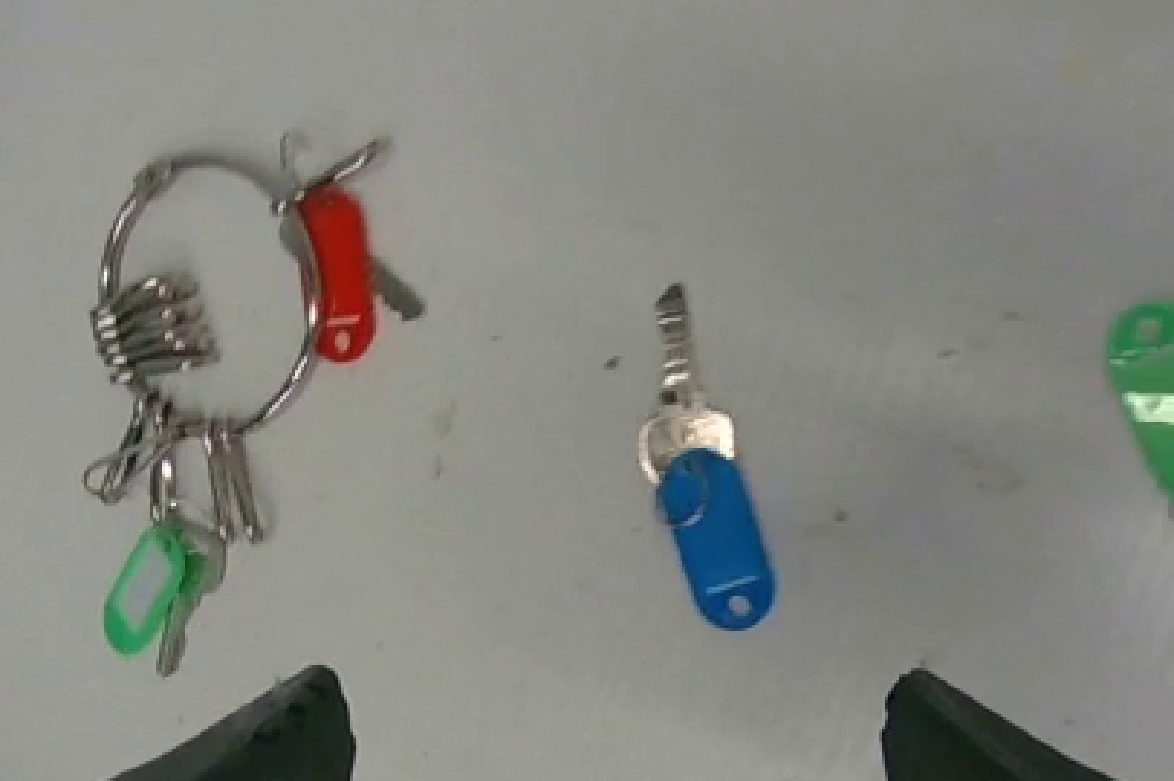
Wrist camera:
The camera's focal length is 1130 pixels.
Suppose this picture is shown in a mirrored, selfie-style preview. Does the green-tagged key at (1166,371) appear on the right or left side of the red-capped key at (331,218)?
=> left
Reading this photo left to right like a line of text, which comes first, the green-tagged key at (1166,371) or the blue-capped key at (704,501)?
=> the blue-capped key
If each half of the frame held a separate inventory, which half's inventory, right or left, would be missing the red-capped key at (331,218)?
=> right
